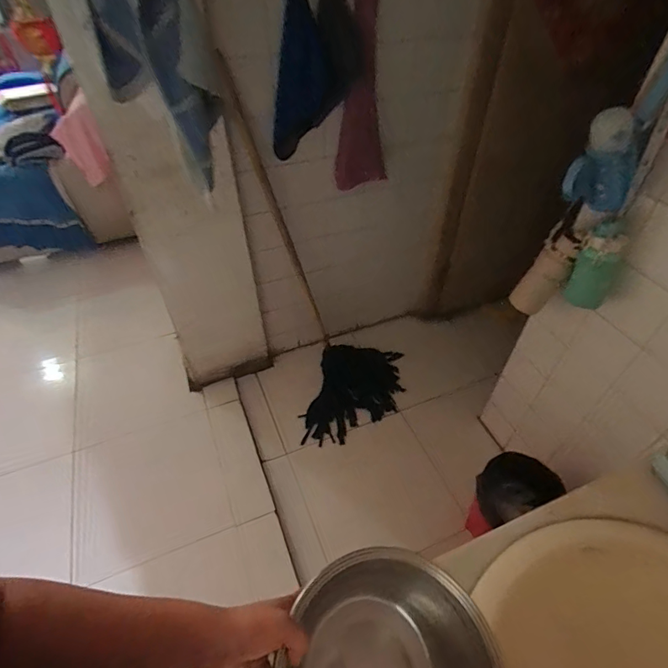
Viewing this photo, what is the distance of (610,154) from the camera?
0.74 metres

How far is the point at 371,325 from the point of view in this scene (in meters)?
1.91

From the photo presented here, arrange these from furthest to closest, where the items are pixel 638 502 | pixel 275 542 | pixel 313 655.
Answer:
pixel 275 542 > pixel 638 502 > pixel 313 655

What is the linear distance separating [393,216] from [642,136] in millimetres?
908

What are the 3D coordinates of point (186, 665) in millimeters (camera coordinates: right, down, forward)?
(-134, 302, 373)

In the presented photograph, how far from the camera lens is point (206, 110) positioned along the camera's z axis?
509 mm

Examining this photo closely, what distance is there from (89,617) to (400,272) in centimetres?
160.2

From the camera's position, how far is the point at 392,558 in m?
0.46

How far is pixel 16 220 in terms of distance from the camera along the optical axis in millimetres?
1956

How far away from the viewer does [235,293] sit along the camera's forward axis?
5.293 feet

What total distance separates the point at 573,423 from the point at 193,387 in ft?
4.37

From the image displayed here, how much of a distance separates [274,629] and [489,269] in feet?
5.38

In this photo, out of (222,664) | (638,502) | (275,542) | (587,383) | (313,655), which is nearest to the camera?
(222,664)

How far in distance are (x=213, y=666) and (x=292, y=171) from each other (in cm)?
119.8

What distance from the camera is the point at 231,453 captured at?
152.9 centimetres

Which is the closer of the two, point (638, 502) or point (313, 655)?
point (313, 655)

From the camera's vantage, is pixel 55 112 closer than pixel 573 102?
No

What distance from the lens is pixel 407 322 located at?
192.3cm

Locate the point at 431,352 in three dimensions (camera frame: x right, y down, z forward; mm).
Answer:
(443, 84, 1853)

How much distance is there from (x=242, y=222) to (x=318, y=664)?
1.23m

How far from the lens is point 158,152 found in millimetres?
1052

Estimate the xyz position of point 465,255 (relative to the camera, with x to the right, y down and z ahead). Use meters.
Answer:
(0.560, -0.332, 1.743)

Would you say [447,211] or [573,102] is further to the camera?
[447,211]
